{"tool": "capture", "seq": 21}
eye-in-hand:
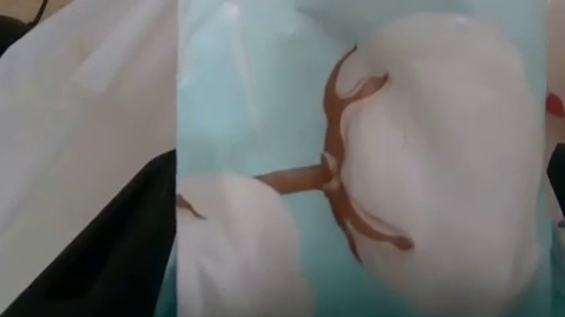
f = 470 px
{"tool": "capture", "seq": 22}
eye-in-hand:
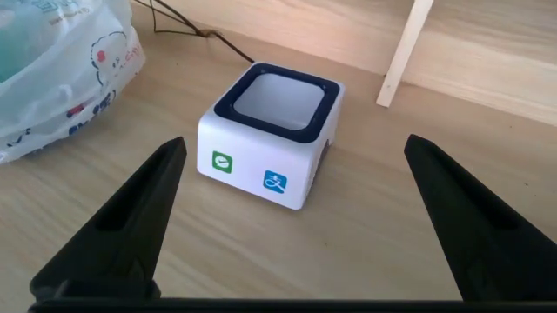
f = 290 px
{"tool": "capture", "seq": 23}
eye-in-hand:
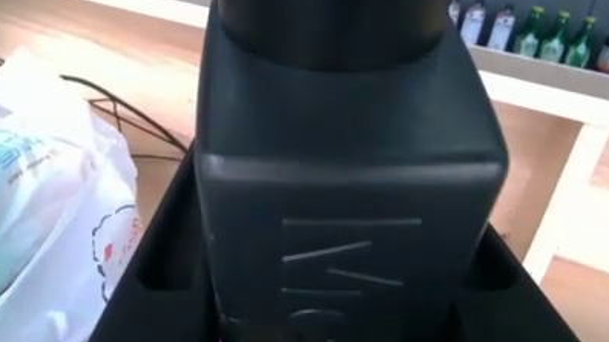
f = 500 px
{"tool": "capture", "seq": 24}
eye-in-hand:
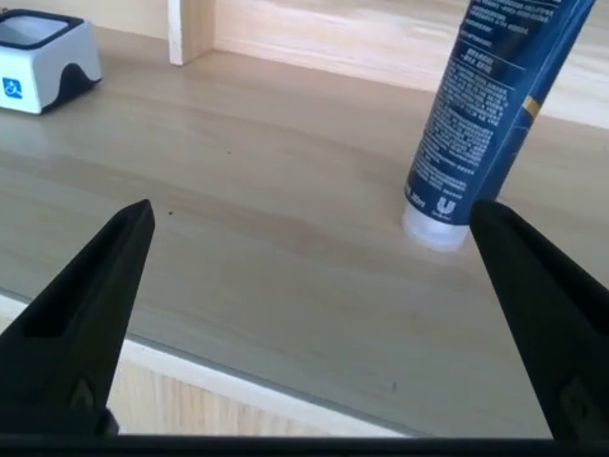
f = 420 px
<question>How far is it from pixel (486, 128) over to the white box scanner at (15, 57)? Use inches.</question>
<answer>15.2 inches</answer>
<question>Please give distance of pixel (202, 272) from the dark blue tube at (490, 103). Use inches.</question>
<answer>7.2 inches</answer>
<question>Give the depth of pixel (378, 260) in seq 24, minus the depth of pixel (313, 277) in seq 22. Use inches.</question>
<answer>3.2 inches</answer>
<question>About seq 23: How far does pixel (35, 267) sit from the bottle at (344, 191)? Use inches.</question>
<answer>10.2 inches</answer>
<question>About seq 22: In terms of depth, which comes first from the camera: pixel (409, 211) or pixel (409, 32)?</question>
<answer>Pixel (409, 211)</answer>
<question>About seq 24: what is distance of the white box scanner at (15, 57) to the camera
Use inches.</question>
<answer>13.7 inches</answer>
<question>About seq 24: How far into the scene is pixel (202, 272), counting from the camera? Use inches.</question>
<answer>9.5 inches</answer>
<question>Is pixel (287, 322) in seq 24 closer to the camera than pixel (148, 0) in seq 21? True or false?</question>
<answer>False</answer>
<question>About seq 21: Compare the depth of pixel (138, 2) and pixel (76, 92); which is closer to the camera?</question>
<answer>Pixel (76, 92)</answer>
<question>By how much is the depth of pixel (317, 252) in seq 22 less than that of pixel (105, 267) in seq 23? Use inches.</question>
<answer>3.3 inches</answer>
